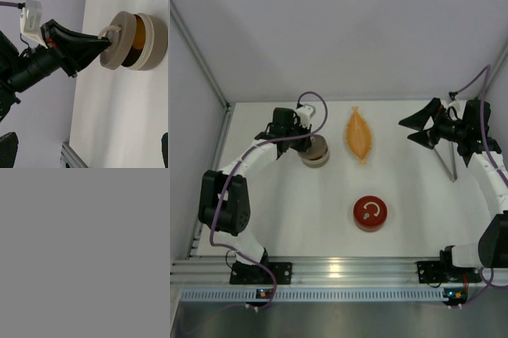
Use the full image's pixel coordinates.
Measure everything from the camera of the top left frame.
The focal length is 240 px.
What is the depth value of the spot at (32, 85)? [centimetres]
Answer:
~47.5 centimetres
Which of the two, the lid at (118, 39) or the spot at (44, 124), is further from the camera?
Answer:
the spot at (44, 124)
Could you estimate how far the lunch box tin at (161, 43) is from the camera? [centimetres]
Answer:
~45.8 centimetres
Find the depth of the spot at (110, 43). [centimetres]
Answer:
~47.5 centimetres
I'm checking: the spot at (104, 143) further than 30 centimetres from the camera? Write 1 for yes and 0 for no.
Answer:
1
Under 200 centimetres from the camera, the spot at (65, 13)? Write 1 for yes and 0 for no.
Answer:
1
